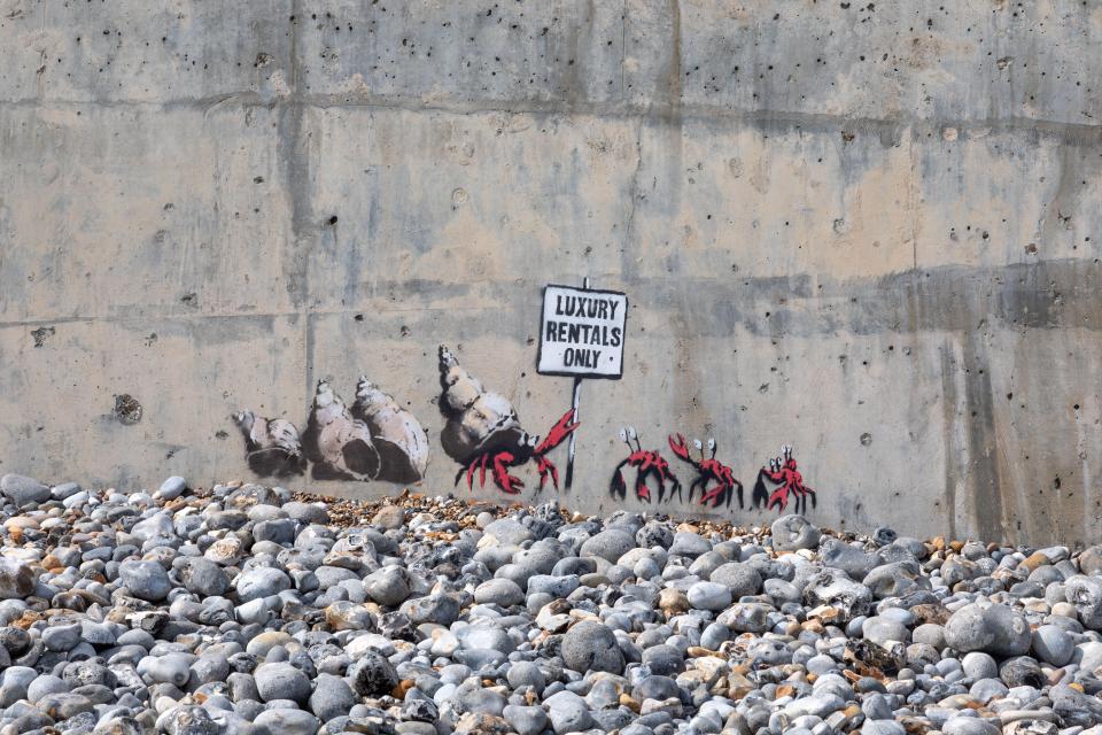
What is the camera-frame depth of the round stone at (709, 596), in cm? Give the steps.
Edges: (686, 593), (732, 599)
True span across the view ~ 18.9 cm
Span in the image = sqrt((732 - 686)**2 + (599 - 593)**2) = 46 px
Focal length ~ 2480 px
Distance from the camera = focal length * true span / span in the image = 2480 * 18.9 / 46 = 1019.0 cm
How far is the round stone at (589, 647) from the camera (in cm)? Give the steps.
Edges: (560, 653), (622, 653)
True span across the view ~ 22.7 cm
Span in the image = 622 - 560 = 62 px
Distance from the camera = focal length * true span / span in the image = 2480 * 22.7 / 62 = 908.0 cm
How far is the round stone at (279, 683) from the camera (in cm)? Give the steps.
Edges: (255, 683), (311, 683)
True span across the view ~ 18.7 cm
Span in the image = 311 - 255 = 56 px
Distance from the camera = focal length * true span / span in the image = 2480 * 18.7 / 56 = 828.1 cm
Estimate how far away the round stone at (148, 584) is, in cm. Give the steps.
Edges: (119, 579), (170, 579)
True span across the view ~ 20.4 cm
Span in the image = 170 - 119 = 51 px
Distance from the camera = focal length * true span / span in the image = 2480 * 20.4 / 51 = 992.0 cm
